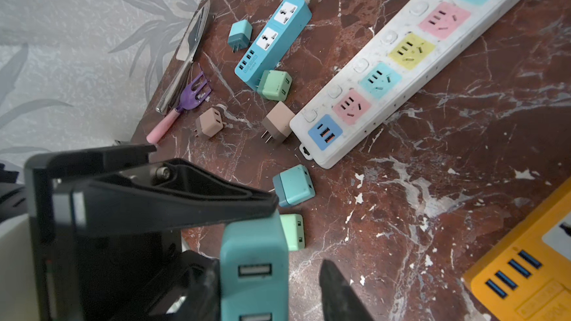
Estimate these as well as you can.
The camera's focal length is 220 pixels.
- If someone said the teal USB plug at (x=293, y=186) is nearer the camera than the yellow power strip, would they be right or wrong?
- wrong
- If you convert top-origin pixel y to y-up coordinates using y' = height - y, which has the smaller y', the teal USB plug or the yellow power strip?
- the yellow power strip
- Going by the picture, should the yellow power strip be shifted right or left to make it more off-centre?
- right
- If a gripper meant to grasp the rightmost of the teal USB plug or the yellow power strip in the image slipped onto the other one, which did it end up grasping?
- the teal USB plug
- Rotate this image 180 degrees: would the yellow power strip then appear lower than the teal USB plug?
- no
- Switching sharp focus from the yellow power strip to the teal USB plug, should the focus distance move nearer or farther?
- farther
